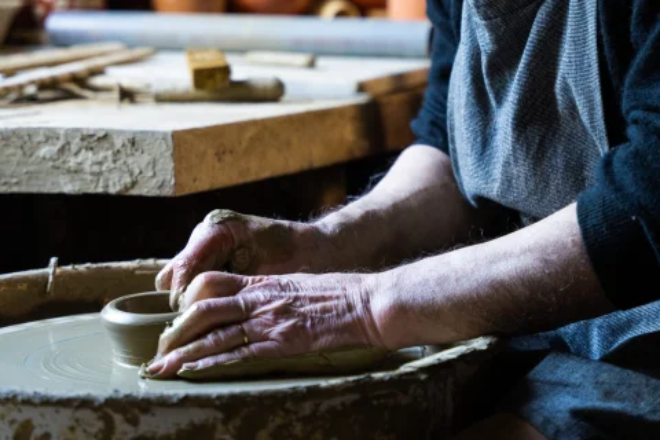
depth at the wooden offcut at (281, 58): 7.7 feet
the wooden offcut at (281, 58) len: 0.3 feet
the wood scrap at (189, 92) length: 0.7 feet
